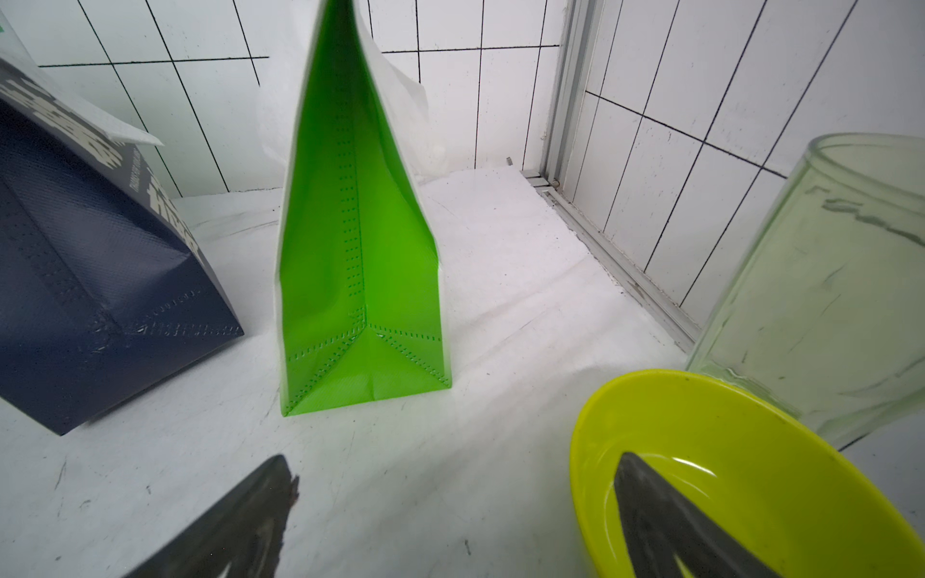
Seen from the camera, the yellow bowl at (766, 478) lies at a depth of 142 mm.
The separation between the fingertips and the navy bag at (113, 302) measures 194 mm.
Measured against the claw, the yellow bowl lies right.
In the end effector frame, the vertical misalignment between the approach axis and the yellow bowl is 45 mm down.
